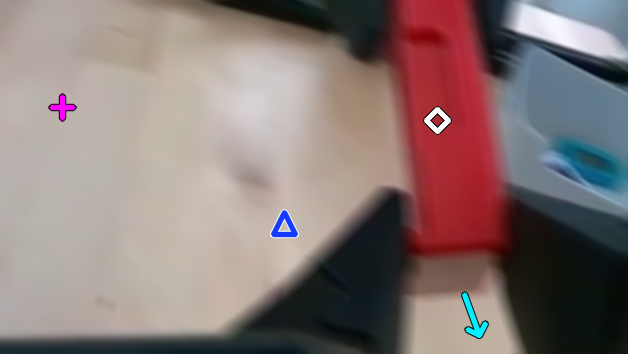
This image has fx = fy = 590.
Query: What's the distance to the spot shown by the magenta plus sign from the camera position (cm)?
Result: 40.7 cm.
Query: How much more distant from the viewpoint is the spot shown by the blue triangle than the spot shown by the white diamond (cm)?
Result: 30.2 cm.
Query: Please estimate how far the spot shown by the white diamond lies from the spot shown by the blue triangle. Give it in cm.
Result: 30.7 cm or so.
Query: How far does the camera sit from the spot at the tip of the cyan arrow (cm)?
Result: 38.8 cm or so.
